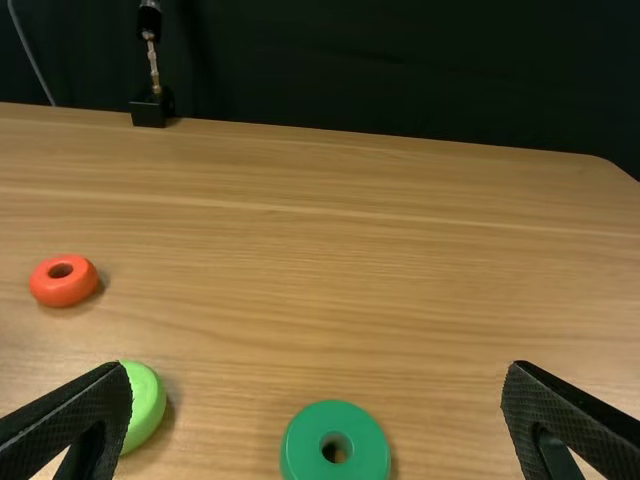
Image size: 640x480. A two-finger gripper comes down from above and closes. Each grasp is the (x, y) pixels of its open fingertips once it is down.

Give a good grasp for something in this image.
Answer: [[16, 304], [111, 271]]

